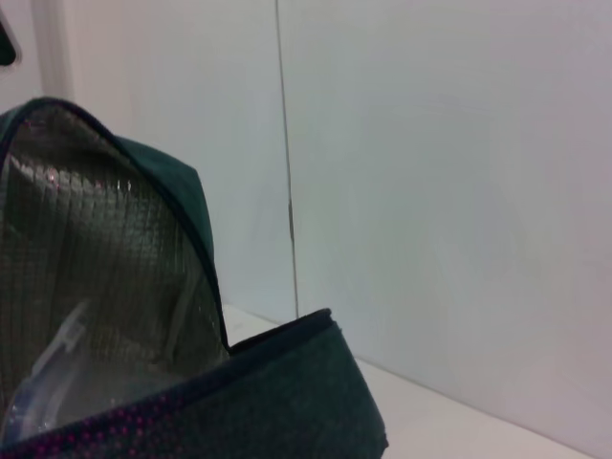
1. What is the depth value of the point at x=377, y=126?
The estimated depth of the point at x=377, y=126 from the camera is 48.4 cm.
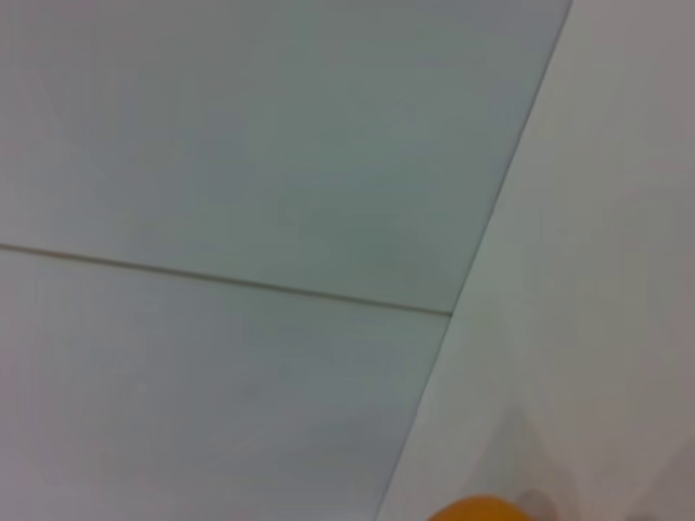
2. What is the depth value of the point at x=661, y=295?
The estimated depth of the point at x=661, y=295 from the camera is 26.2 cm.
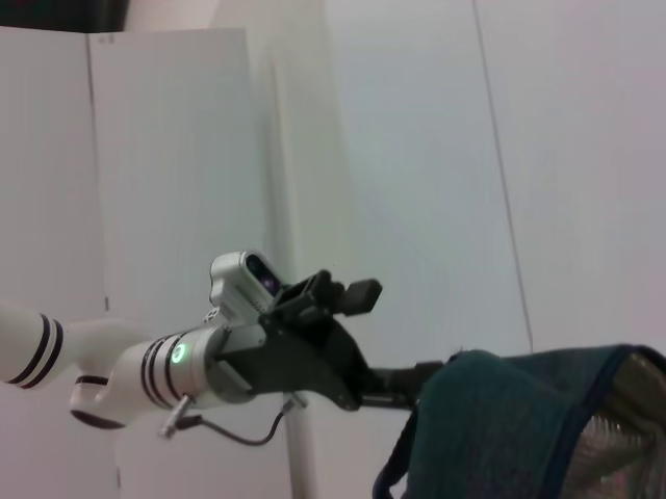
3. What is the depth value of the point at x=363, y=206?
The estimated depth of the point at x=363, y=206 from the camera is 102.1 cm.
